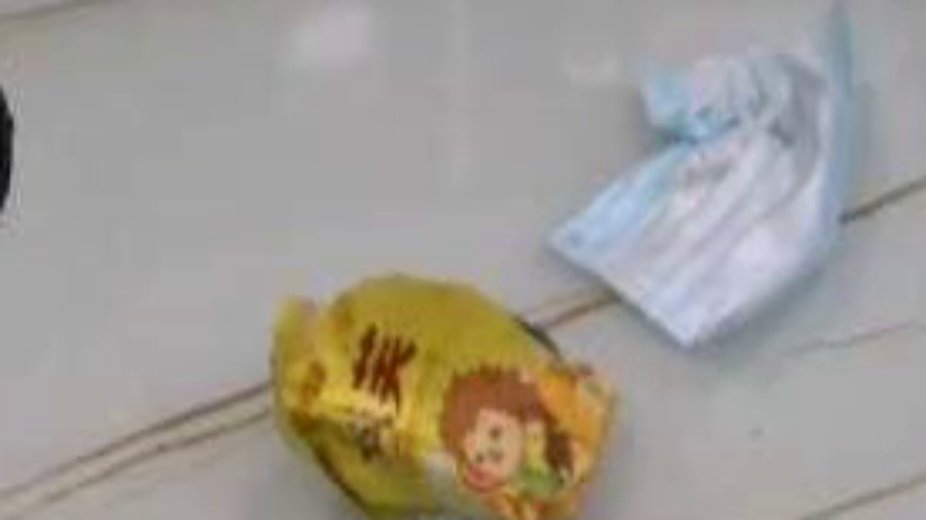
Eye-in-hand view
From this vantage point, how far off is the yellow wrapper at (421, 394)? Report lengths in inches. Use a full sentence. Measured from the camera, the yellow wrapper at (421, 394) is 13in away.
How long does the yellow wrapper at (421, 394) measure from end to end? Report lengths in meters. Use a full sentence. The actual length of the yellow wrapper at (421, 394) is close to 0.10m.
